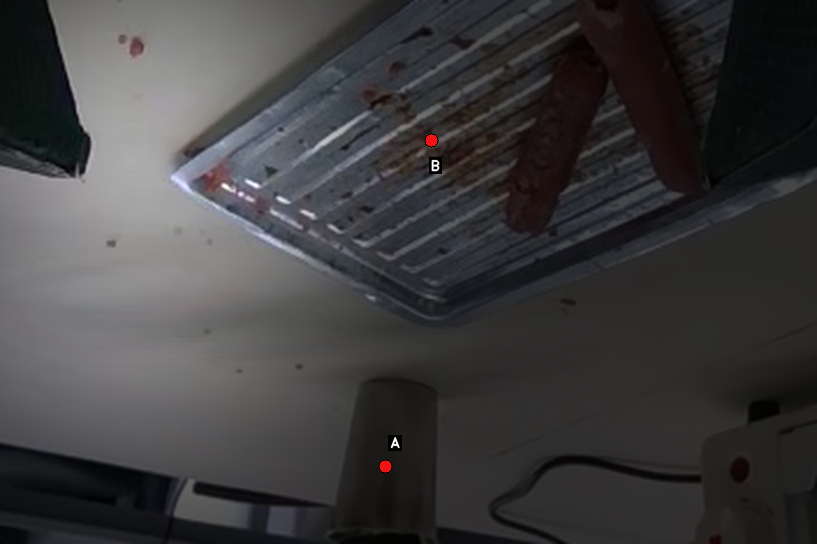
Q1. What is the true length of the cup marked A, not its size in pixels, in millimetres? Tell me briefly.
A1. Looks like 86 millimetres.

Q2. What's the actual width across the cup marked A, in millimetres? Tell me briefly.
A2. 50 millimetres or so.

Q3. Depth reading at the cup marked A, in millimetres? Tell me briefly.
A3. 485 millimetres.

